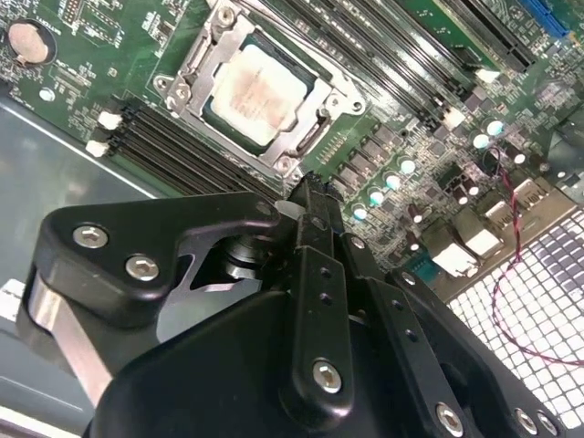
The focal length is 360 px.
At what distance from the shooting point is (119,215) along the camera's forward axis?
0.08 metres

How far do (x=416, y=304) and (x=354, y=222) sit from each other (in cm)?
13.7

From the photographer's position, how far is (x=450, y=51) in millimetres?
181

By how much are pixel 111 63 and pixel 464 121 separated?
19.8 cm

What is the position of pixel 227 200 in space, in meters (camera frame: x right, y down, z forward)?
(-0.018, -0.005, 0.104)

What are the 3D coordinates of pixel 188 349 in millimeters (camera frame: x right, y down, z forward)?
(-18, 23, 63)

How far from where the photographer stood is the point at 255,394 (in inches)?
2.39

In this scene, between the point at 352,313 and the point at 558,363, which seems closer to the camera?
the point at 352,313

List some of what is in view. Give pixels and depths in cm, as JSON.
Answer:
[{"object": "cpu", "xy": [256, 91], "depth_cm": 19.2}, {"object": "perforated panel", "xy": [538, 302], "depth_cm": 17.6}]

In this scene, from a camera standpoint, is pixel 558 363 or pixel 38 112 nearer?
pixel 558 363

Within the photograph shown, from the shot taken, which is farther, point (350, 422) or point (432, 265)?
point (432, 265)

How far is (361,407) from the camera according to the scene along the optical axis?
6.7 centimetres

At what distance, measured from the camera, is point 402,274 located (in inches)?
4.63

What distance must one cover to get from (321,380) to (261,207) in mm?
59

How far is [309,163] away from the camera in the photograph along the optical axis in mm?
221

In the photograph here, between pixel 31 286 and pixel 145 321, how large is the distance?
2.4 centimetres

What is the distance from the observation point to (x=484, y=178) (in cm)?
21.7

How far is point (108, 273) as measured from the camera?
6.4cm
